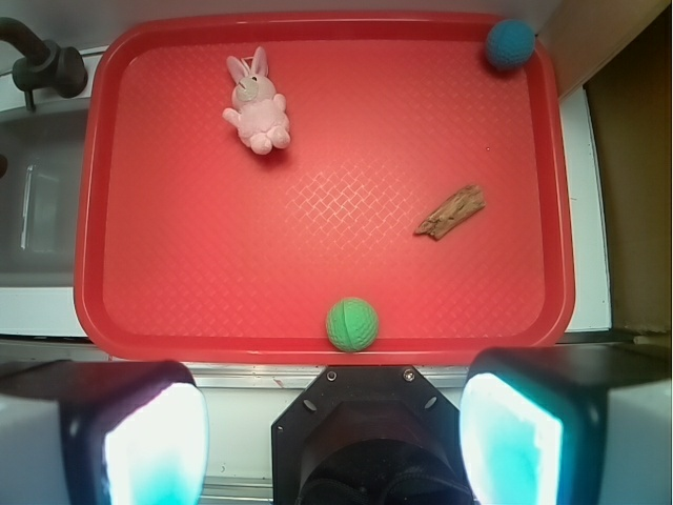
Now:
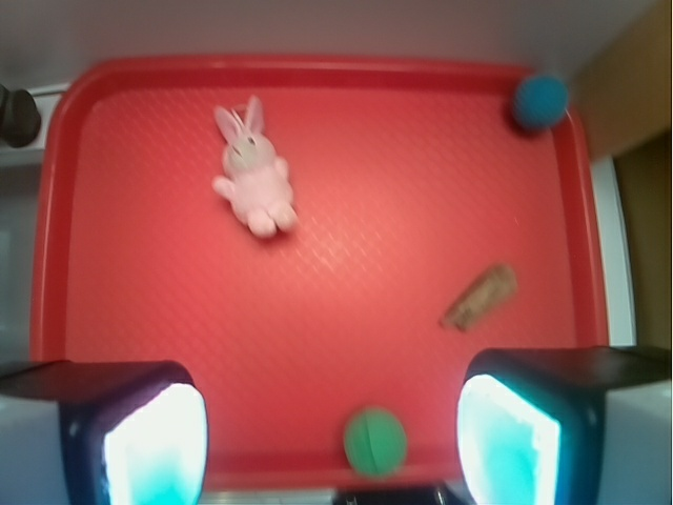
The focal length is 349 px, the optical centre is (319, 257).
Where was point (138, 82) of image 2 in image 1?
[166, 40]
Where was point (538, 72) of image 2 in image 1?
[511, 19]
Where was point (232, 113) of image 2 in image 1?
[241, 60]
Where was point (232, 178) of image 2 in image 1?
[239, 109]
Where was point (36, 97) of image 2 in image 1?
[84, 56]
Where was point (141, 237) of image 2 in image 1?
[167, 162]
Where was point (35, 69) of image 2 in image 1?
[83, 33]
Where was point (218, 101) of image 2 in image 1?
[230, 53]
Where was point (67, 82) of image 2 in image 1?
[109, 43]
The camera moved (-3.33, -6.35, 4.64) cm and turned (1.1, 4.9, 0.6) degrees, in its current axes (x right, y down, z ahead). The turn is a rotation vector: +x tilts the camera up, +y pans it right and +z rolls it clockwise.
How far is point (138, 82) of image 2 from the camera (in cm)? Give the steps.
Match in image 1: (166, 40)
Lens distortion: too large to triangulate
Depth by eye: about 26.1 cm
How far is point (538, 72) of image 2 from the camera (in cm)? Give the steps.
Match in image 1: (511, 19)
Lens distortion: too large to triangulate
Depth by eye: about 27.6 cm
